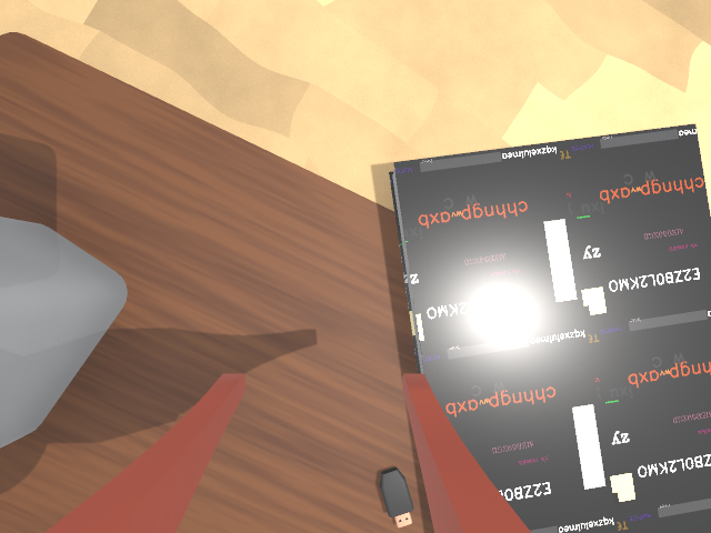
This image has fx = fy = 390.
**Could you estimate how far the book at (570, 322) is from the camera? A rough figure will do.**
Estimated at 194 mm.

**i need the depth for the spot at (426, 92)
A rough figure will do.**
214 mm from the camera.

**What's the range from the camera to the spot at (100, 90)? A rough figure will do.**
That's 205 mm.

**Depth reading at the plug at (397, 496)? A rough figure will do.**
I'd estimate 201 mm.

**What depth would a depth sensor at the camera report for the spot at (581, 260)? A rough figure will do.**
The spot at (581, 260) sits about 195 mm away.

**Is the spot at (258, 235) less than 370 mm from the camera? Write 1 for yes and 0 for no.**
1

